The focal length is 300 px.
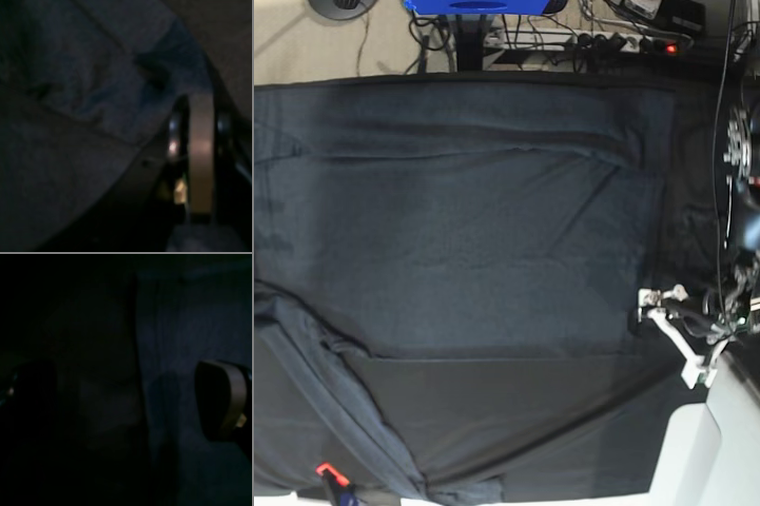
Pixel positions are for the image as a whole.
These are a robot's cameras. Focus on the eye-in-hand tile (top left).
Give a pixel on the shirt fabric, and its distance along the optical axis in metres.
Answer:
(66, 70), 0.200 metres

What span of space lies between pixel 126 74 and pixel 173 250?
5.03 inches

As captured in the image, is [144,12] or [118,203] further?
[144,12]

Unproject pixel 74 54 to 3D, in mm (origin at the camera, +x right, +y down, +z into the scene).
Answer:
(-29, -43, 197)

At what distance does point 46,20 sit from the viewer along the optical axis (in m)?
0.20

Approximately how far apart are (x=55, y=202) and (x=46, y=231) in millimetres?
27

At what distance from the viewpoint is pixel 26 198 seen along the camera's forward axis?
0.24 m

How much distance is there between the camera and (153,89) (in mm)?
178

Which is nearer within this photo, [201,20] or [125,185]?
[125,185]

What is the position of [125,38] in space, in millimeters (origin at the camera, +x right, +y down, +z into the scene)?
(1, -50, 180)

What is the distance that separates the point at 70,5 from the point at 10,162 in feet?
0.38

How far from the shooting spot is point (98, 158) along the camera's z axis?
204mm

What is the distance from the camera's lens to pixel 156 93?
0.580 ft

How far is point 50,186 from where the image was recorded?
23.0cm

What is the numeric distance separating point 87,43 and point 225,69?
0.09 metres

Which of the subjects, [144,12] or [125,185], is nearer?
[125,185]

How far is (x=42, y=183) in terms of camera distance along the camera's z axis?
232 millimetres

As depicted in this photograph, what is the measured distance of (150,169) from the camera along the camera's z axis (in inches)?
3.22
